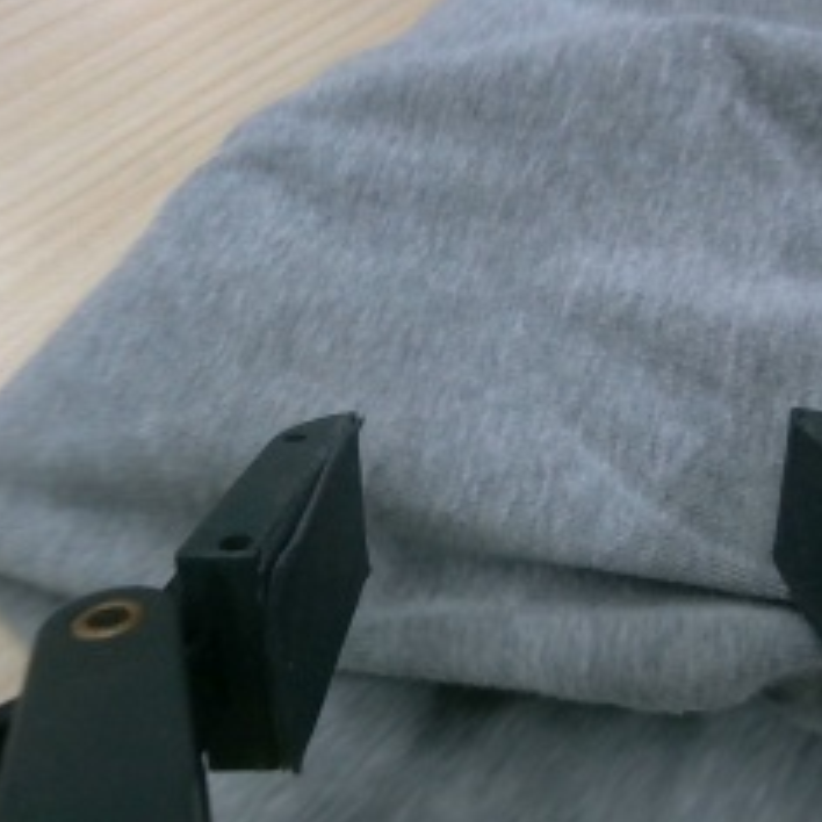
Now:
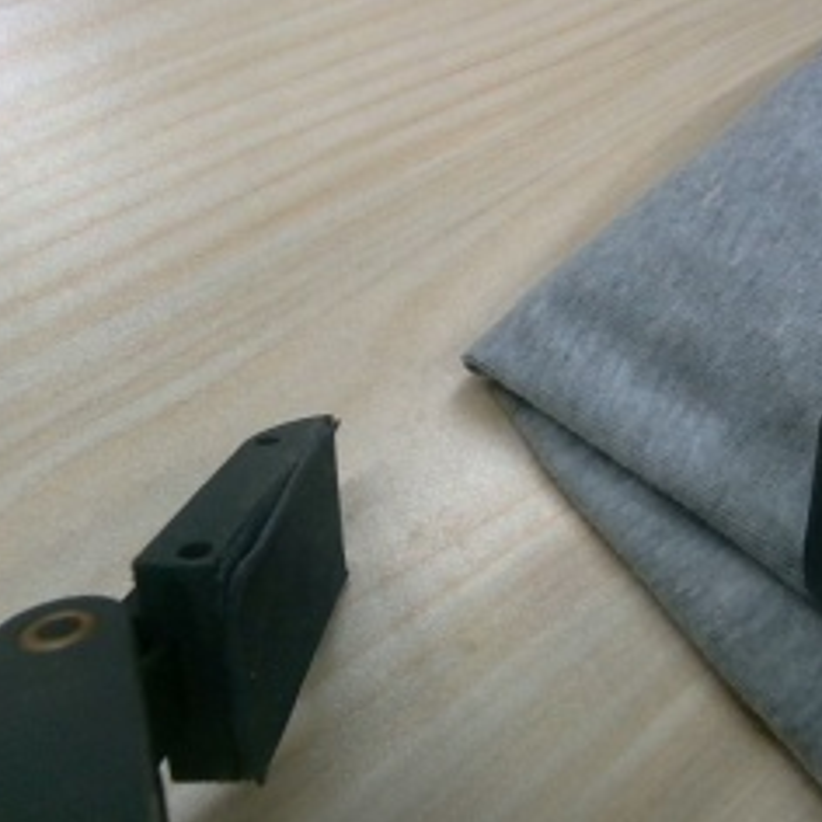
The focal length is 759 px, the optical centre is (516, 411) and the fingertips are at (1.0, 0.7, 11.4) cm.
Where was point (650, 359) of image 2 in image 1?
[55, 485]
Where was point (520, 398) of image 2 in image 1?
out of view
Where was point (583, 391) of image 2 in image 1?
[3, 532]
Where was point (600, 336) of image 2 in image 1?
[12, 476]
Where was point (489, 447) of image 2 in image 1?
out of view
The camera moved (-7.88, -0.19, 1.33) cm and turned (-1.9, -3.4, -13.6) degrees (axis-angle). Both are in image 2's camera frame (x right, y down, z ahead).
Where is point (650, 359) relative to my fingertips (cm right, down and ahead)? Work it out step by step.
Same point in image 1: (55, 485)
Lens distortion: small
With the camera's turn undone = (55, 485) rotated by (1.9, 3.4, 13.6) degrees = (113, 356)
Shift in x = 113 - 650 = -537 px
Pixels from centre = 113 - 516 = -403 px
Depth = (focal length * move right - pixels from centre * move ahead) / shift = (759 * (-7.88) - (-403) * 1.33) / (-537) = (-5980.92 - (-535.99)) / (-537) = -5444.93 / (-537) = 10.1 cm
Right of the camera = (x - centre x) * depth / focal length = (650 - 516) * 10.1 / 759 = 1.8 cm
Down from the camera = (y - centre y) * depth / focal length = (359 - 411) * 10.1 / 759 = -0.7 cm
Offset = (right, down, depth) - fingertips = (1.8, -0.7, 10.1) - (1.0, 0.7, 11.4) = (0.8, -1.4, -1.3) cm
Is that point where the fingertips would close? maybe
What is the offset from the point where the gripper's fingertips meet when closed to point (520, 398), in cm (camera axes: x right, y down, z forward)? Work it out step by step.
Same point in image 1: out of view, so can't triangulate
Estimated depth ≈ 12.3 cm
Right of the camera = (x - centre x) * depth / focal length = (520 - 516) * 12.3 / 759 = 0.1 cm
Down from the camera = (y - centre y) * depth / focal length = (398 - 411) * 12.3 / 759 = -0.2 cm
Offset = (right, down, depth) - fingertips = (0.1, -0.2, 12.3) - (1.0, 0.7, 11.4) = (-0.9, -0.9, 0.9) cm
Is that point where the fingertips would close? maybe
